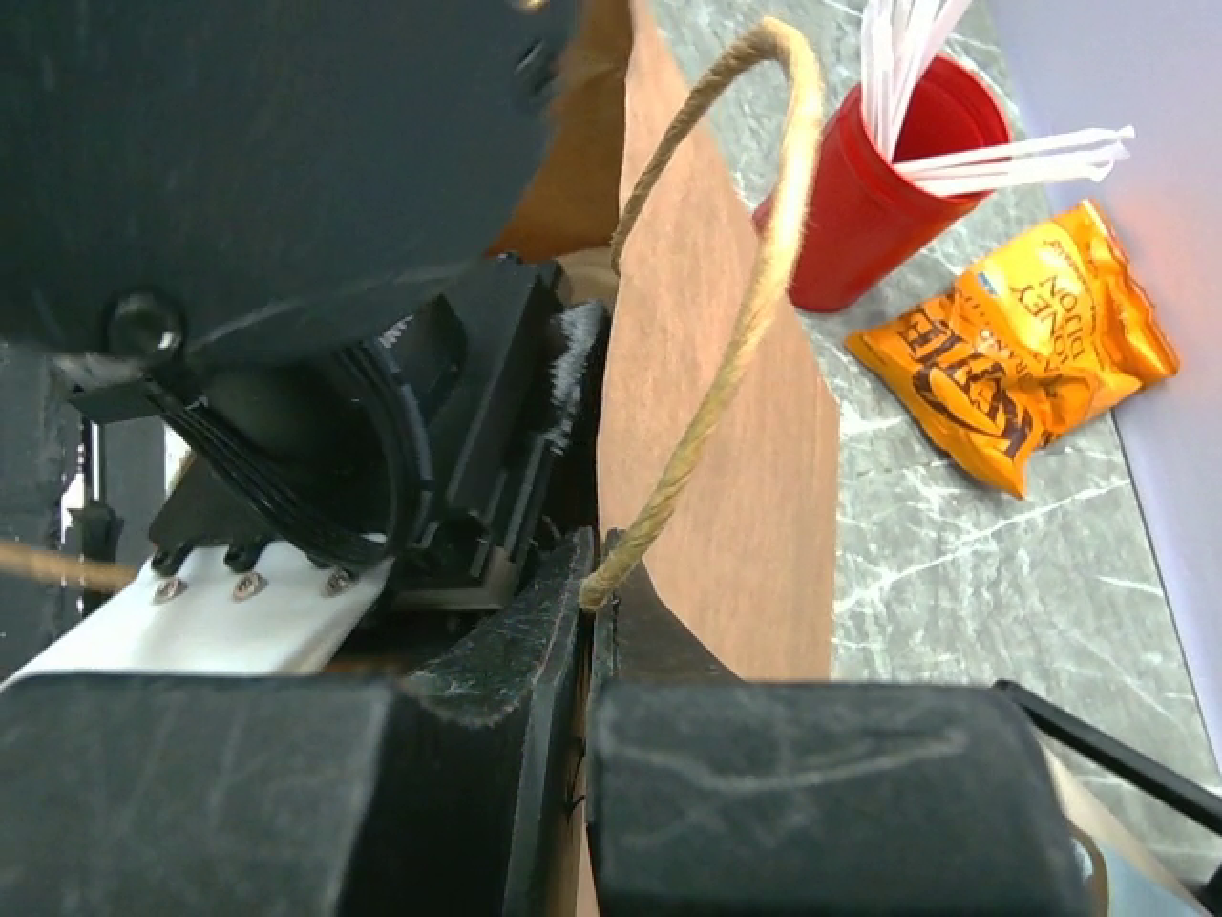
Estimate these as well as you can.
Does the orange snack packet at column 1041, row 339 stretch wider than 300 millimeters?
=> nope
